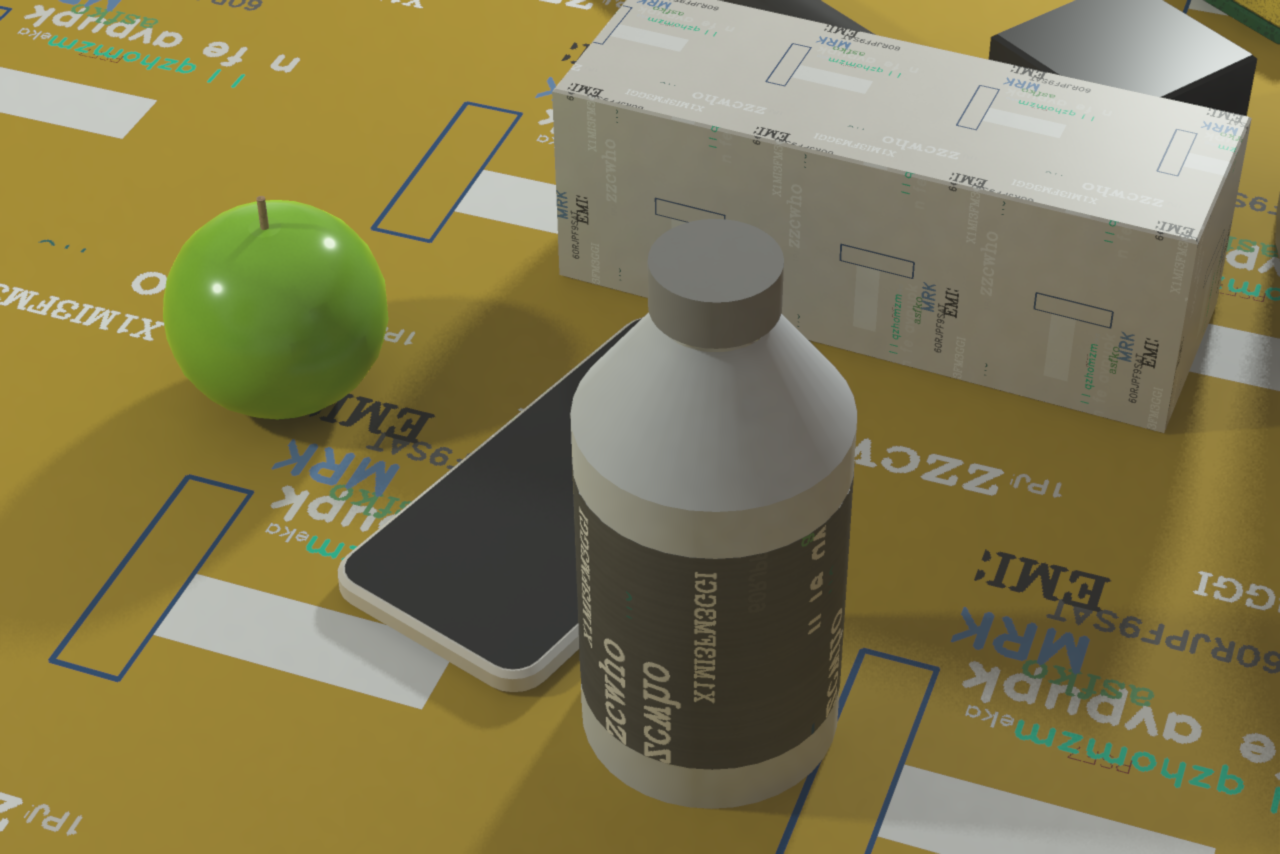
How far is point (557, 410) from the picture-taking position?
27.96 inches

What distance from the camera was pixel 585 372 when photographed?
723 mm

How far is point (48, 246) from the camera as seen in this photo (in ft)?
2.576

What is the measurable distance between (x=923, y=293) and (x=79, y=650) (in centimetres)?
26.1

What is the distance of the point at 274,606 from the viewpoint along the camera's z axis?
0.663m

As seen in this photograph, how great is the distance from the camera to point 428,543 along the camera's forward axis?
2.196 feet

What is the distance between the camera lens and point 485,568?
0.662m

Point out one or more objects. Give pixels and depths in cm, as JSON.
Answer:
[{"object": "bottle", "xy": [712, 530], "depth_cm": 54.5}]

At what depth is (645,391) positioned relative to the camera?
54.4 centimetres

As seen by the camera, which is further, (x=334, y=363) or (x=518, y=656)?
(x=334, y=363)

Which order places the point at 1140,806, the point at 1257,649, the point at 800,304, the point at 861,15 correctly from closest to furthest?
the point at 1140,806 → the point at 1257,649 → the point at 800,304 → the point at 861,15

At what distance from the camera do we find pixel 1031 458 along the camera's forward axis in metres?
0.705

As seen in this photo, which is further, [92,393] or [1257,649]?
[92,393]

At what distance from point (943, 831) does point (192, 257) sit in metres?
0.266

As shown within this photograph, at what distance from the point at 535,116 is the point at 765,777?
0.310 meters

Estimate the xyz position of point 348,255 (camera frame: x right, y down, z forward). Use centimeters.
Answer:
(-8.3, -4.9, 69.5)

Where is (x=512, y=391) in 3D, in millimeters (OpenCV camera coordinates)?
(-38, -11, 729)

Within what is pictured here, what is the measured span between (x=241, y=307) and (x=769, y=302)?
20.4cm
